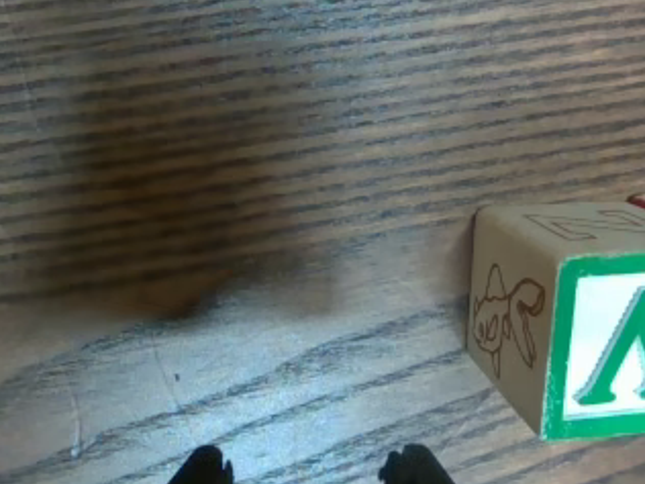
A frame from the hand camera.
- Find the distance between the spot at <284, 188> and the camera. Report lengths in cm.
- 11.4 centimetres.
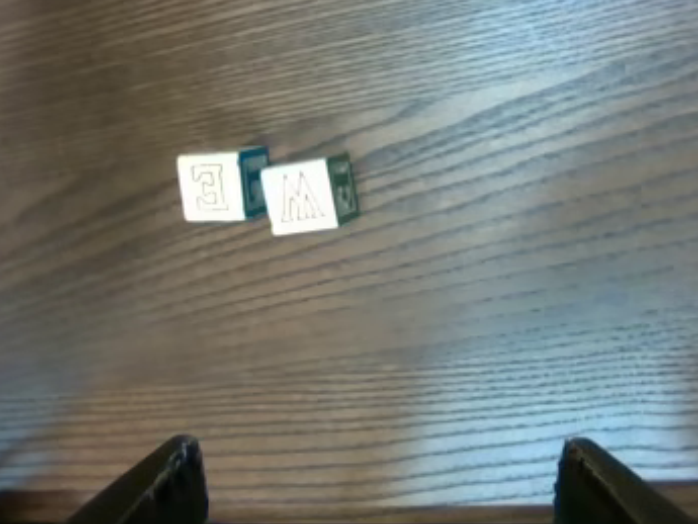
- Find the distance between the spot at <624, 262> and the camera. Report lengths in cm.
- 26.9 centimetres.
